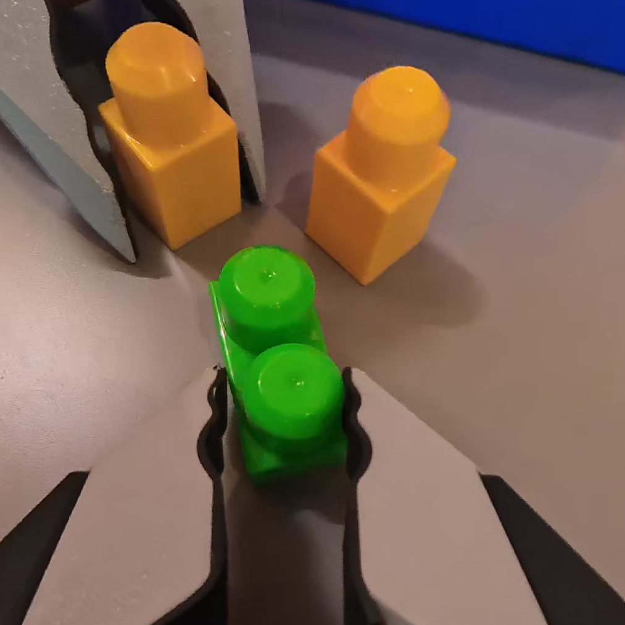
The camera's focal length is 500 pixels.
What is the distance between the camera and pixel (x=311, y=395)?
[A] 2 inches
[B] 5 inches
B
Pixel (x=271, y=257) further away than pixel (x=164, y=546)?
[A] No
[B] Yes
B
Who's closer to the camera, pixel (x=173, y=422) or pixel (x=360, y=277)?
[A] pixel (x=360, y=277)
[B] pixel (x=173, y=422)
B
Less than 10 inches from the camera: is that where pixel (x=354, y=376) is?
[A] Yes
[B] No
A
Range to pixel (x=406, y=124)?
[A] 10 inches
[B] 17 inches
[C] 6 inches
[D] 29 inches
C
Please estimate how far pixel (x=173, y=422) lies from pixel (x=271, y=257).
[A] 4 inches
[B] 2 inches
B
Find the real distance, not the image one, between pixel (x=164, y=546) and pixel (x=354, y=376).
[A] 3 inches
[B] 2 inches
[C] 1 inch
A
